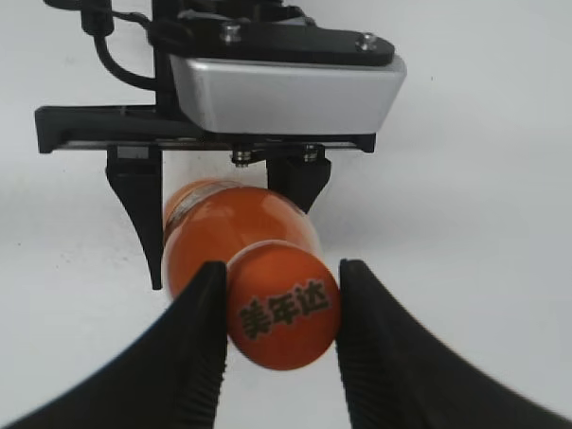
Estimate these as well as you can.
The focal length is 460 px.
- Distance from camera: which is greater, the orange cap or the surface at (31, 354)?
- the surface at (31, 354)
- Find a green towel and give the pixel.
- I can't answer that: there isn't a green towel in the photo.
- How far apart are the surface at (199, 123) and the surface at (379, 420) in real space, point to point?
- approximately 11.1 centimeters
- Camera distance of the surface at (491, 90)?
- approximately 38.4 centimeters
